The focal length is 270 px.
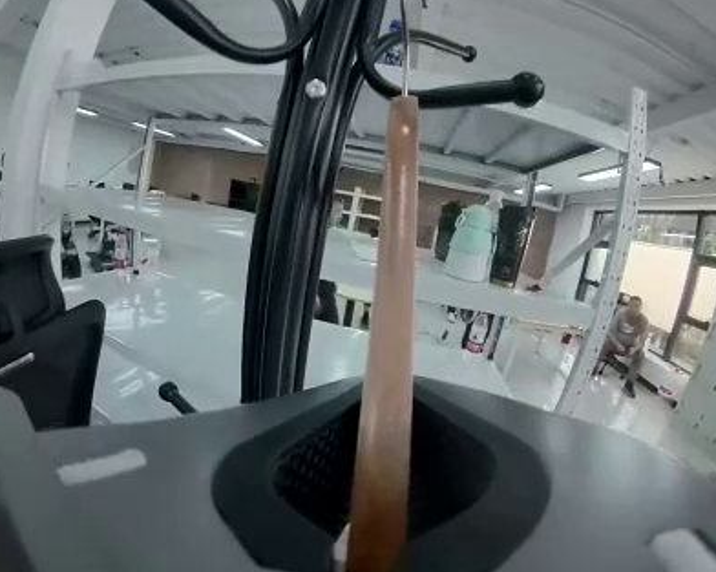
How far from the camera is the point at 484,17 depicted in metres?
0.967

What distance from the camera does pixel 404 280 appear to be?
88mm

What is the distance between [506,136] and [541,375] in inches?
121.79

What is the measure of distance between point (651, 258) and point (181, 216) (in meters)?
4.590

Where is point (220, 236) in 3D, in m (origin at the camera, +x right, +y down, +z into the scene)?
(-0.301, -0.099, 0.573)

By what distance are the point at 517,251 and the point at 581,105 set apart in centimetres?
214.8

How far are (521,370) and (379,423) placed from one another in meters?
3.464

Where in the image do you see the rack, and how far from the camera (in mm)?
(318, 148), 154 mm

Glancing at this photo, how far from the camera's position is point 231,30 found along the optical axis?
157.6 centimetres

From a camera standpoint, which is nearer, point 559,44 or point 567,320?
point 567,320

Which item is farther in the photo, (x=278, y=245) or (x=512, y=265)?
(x=512, y=265)

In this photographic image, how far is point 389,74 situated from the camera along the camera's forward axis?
429 mm

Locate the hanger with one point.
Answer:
[384, 331]

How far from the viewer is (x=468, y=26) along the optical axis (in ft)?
3.557

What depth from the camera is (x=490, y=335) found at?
1.030 m

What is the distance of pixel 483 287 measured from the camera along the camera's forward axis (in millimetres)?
513

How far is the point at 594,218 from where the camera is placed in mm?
3017

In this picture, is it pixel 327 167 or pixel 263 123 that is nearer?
pixel 327 167

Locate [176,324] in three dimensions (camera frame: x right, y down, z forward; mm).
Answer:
(-668, 155, 955)
